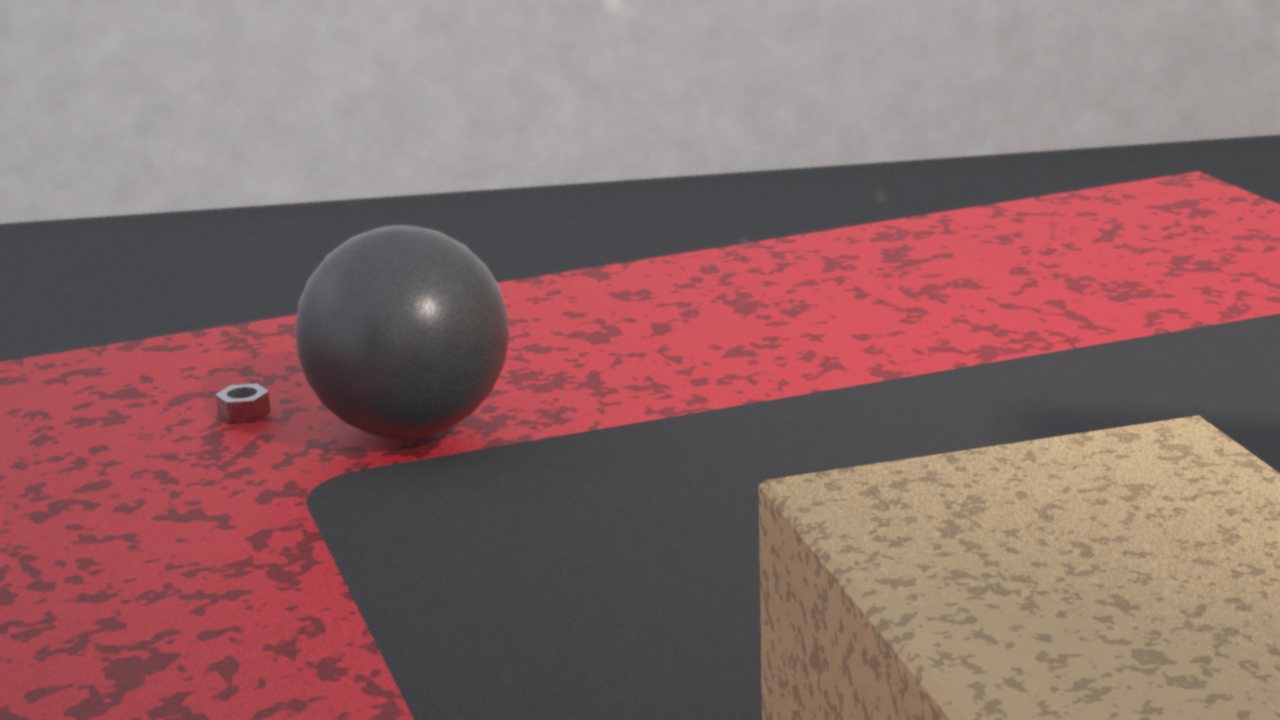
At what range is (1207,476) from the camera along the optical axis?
0.228 metres

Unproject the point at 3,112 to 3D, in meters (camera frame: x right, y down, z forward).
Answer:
(-1.047, -0.407, 3.464)

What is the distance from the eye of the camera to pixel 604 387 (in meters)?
0.454

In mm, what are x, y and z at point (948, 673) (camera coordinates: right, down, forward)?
(28, 28, 191)

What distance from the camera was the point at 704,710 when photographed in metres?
0.327

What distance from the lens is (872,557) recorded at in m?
0.213

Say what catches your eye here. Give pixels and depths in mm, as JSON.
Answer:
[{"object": "nut", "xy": [243, 403], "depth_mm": 440}]

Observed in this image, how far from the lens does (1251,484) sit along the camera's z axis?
0.741ft

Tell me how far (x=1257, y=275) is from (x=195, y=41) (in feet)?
10.255

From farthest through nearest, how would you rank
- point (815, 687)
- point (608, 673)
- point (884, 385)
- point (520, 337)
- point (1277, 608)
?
point (520, 337) → point (884, 385) → point (608, 673) → point (815, 687) → point (1277, 608)

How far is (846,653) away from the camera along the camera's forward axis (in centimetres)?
21.0

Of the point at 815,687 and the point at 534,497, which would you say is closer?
the point at 815,687

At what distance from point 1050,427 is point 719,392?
71 mm

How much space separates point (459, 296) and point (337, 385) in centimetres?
3.0

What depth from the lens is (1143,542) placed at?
21.4cm

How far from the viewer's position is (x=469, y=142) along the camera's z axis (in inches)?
141.14

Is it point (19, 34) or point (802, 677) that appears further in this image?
point (19, 34)

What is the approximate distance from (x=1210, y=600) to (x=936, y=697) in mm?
32
